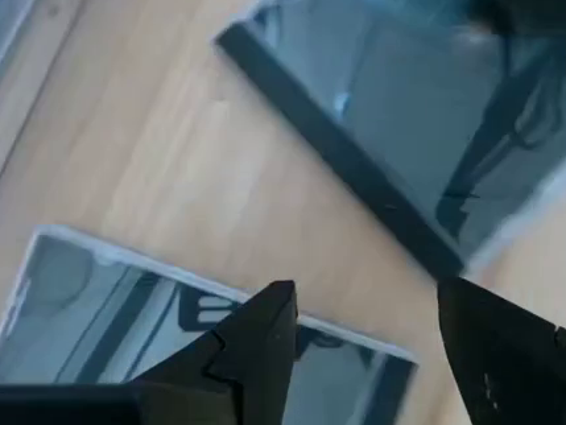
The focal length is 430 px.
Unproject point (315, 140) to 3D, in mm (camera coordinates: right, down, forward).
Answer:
(13, -27, 159)

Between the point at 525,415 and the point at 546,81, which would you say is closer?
the point at 525,415

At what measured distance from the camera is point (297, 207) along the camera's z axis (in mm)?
159

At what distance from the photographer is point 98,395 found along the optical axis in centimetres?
3.7

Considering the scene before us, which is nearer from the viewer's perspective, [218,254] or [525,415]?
[525,415]

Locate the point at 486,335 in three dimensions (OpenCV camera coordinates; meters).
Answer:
(0.038, 0.023, 0.076)

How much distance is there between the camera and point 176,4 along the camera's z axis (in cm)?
16.5

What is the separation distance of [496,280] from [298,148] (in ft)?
0.295

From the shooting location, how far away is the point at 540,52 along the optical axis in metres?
0.155

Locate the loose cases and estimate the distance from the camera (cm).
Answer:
(454, 116), 15.7 cm

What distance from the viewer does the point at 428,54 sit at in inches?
6.23

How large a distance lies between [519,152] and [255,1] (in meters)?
0.116

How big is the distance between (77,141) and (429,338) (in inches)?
5.86

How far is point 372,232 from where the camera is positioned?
15.7 cm

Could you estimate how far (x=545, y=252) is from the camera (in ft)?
0.504

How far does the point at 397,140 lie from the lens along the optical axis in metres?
0.158

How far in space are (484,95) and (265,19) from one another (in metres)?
0.088
